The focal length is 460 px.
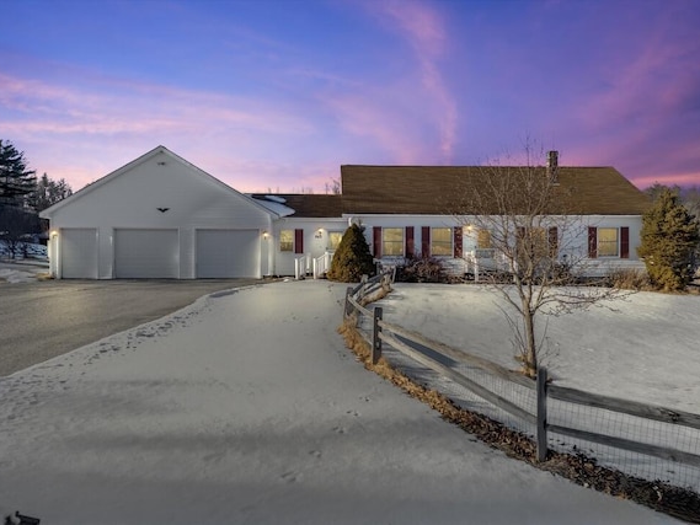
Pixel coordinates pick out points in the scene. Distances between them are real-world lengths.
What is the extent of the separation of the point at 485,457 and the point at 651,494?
1519mm

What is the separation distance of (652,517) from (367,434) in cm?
277

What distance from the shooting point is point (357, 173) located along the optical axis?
27.3m

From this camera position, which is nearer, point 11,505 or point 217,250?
point 11,505

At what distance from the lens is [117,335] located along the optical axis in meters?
9.88

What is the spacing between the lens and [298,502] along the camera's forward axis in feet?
12.5

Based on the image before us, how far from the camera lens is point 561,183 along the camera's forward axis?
25.2 meters

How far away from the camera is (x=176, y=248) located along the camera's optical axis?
77.2ft

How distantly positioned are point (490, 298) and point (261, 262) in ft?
39.1

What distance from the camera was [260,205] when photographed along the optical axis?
2309 centimetres

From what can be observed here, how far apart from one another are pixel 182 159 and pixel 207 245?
14.3ft

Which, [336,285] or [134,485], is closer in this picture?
[134,485]

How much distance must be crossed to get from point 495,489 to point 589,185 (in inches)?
1009

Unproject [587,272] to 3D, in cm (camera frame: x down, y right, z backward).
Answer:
(47, 1134, -2177)

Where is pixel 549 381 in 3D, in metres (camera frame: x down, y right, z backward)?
(1.32, 2.20, -5.03)

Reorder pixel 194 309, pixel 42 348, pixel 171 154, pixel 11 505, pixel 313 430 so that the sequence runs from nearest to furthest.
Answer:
1. pixel 11 505
2. pixel 313 430
3. pixel 42 348
4. pixel 194 309
5. pixel 171 154

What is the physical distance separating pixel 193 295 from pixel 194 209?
8.18 metres

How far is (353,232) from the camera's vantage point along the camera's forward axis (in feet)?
65.4

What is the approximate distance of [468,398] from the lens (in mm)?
7022

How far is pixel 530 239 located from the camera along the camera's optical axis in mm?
9477

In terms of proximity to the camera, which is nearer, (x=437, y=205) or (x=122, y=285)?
(x=122, y=285)

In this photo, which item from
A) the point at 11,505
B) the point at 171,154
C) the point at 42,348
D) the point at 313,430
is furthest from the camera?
the point at 171,154

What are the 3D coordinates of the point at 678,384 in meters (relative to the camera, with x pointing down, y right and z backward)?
(2.63, 7.09, -9.79)
